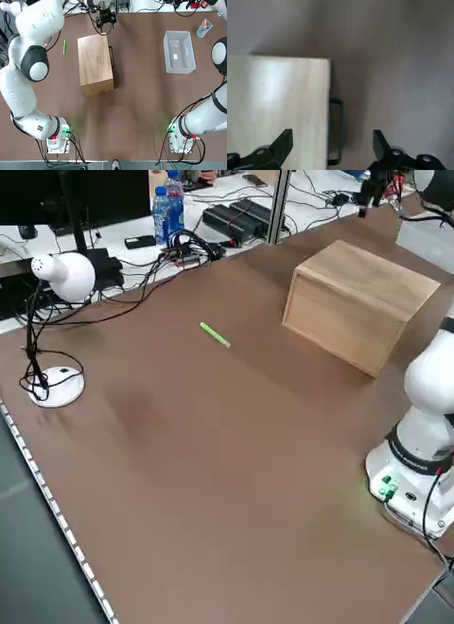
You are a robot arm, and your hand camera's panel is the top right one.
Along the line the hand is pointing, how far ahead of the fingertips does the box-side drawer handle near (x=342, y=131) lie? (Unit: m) ~0.317 m
